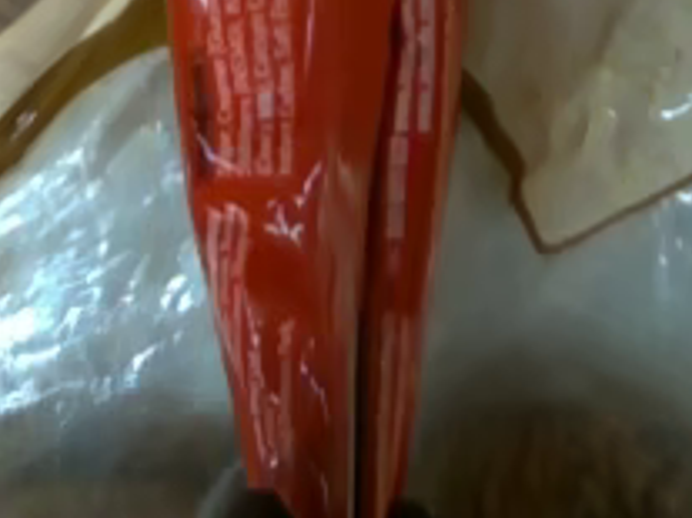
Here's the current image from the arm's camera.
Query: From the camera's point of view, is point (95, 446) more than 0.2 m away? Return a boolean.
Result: false
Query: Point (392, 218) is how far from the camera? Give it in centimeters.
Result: It's about 8.1 cm away.
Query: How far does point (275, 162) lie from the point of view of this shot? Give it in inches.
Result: Somewhere near 3.0 in.
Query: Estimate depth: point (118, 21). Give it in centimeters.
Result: Estimated at 10.7 cm.
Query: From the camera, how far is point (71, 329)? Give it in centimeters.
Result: Estimated at 10.2 cm.
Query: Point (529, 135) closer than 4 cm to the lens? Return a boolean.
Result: false
